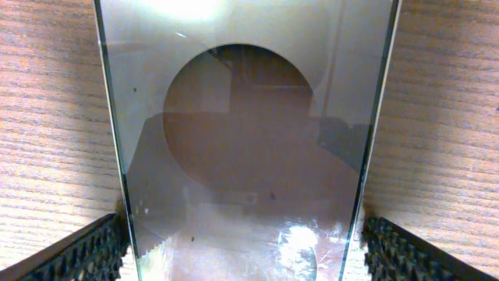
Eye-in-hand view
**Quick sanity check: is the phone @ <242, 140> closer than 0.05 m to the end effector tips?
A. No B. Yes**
B

